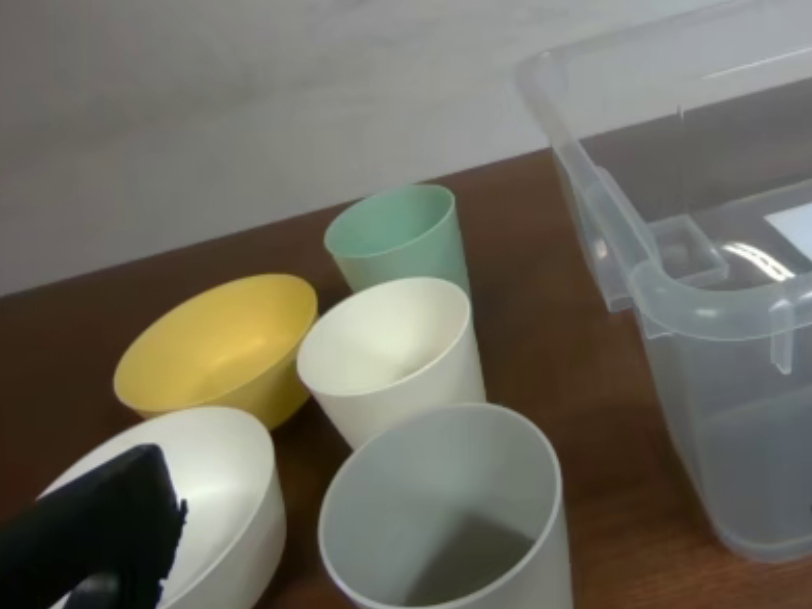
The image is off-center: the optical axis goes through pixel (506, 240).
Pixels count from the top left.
Query: Express the mint cup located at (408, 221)'s location in a fingertip-centered frame whose axes match the camera (x right, y forward, z up). Units: cm.
Result: (-5.6, 30.4, 4.5)
